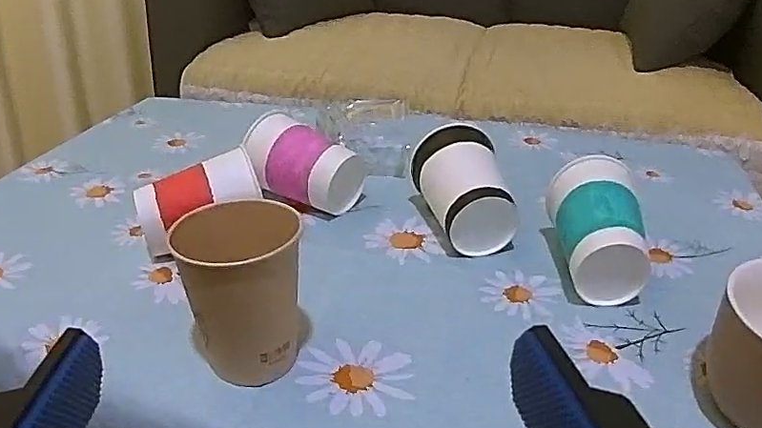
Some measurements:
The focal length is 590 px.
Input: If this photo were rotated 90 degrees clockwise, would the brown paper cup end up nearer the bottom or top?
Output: top
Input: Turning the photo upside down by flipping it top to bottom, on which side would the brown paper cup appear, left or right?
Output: left
